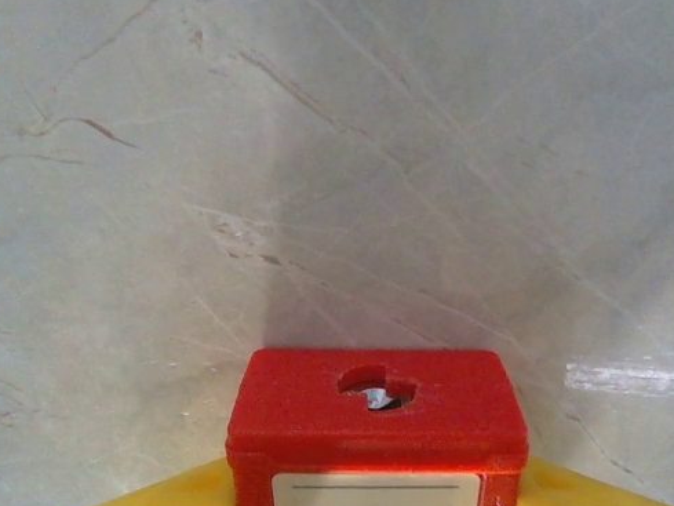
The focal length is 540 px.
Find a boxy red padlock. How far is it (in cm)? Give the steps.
Position in the image: (376, 462)
Edge pixels: (235, 479), (518, 479)
Apparent size = 518 − 235 = 283 px
True size ≈ 3.6 cm
Distance from the camera = focal length × true size ÷ apparent size = 540 × 3.6 ÷ 283 = 6.9 cm
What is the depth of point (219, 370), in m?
0.087
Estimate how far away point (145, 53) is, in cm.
6.7
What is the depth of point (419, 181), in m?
0.074
